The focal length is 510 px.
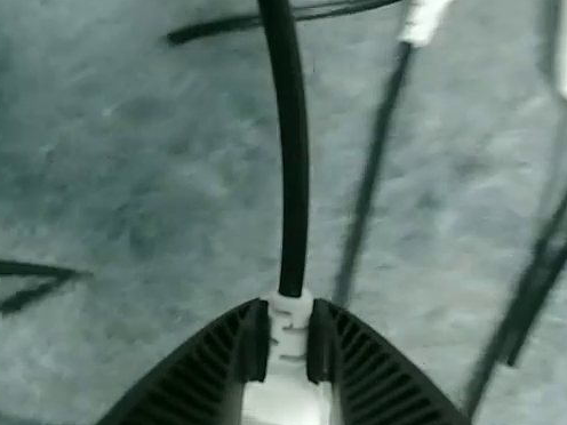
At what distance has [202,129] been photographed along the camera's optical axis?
0.694 ft

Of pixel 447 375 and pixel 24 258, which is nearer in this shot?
pixel 447 375

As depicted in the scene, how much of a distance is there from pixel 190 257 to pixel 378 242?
75 mm

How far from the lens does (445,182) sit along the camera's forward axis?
0.196 m

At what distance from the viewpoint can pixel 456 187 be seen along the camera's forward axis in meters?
0.195

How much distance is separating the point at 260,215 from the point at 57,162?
86 millimetres

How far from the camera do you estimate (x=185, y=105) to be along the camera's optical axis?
8.42 inches

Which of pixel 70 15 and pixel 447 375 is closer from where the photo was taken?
pixel 447 375

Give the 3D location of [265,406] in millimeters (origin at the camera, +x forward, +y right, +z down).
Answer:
(122, -4, 46)

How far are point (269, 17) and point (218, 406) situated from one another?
81mm

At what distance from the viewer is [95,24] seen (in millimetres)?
223

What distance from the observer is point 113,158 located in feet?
0.710

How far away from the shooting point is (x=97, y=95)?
0.720 feet

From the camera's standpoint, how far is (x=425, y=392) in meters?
0.091

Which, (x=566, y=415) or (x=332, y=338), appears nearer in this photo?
(x=332, y=338)

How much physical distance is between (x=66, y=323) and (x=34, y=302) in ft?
0.052

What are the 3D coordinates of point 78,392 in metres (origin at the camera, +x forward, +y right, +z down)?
(0.209, -0.080, 0.071)

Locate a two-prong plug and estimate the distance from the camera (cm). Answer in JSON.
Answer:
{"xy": [285, 407], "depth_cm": 12.1}
